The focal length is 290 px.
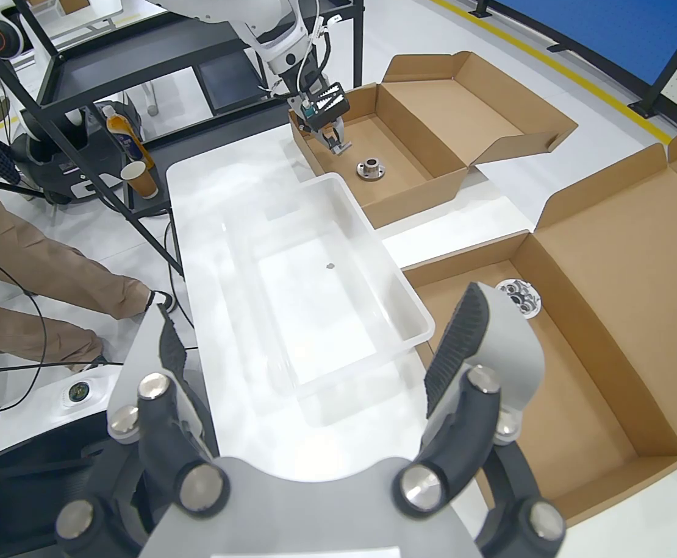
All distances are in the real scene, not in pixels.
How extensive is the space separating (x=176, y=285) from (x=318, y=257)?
3.035 feet

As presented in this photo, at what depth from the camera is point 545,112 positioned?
1.835 ft

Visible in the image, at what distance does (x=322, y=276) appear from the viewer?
473 millimetres

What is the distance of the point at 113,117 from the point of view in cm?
82.7

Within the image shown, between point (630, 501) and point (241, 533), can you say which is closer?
point (241, 533)

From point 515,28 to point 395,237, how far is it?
247.6 cm

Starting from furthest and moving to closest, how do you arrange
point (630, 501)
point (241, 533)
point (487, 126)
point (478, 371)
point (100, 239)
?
1. point (100, 239)
2. point (487, 126)
3. point (630, 501)
4. point (478, 371)
5. point (241, 533)

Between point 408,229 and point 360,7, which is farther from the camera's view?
point 360,7

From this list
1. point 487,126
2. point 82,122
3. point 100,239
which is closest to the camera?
point 487,126

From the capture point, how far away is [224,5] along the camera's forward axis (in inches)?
13.42

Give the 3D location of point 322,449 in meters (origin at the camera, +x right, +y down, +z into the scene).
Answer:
(-0.021, 0.212, 0.365)

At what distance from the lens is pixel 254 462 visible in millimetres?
360

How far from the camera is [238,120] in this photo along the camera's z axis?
3.275 feet

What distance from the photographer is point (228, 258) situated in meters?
0.50

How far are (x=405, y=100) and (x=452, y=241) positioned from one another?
33.8 centimetres

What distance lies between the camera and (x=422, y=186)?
1.587ft

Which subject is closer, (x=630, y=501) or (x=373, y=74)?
(x=630, y=501)

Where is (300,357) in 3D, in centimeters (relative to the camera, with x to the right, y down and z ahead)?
(-5.6, 11.3, 41.6)

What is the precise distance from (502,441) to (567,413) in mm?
404

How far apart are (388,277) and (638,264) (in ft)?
1.11

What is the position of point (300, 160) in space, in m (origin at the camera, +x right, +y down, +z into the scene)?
(-0.081, -0.244, 0.599)

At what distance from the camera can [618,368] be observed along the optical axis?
353mm
